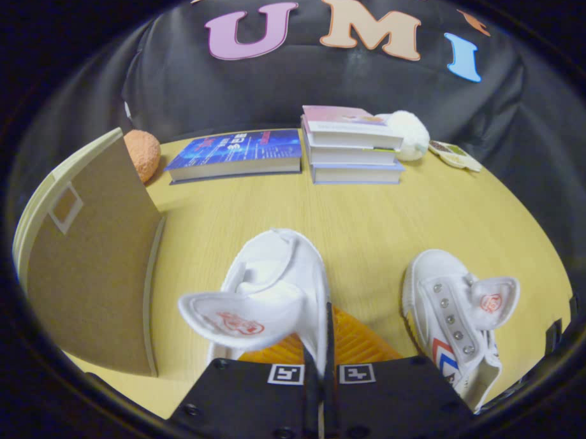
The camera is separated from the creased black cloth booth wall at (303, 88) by 55.9cm.
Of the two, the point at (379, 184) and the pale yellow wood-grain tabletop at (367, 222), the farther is the point at (379, 184).
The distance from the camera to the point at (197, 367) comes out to 12.7cm.
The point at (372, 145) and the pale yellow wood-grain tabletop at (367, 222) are 15.1cm apart.
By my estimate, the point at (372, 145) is 30.7cm from the camera.
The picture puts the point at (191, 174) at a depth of 35.7cm.
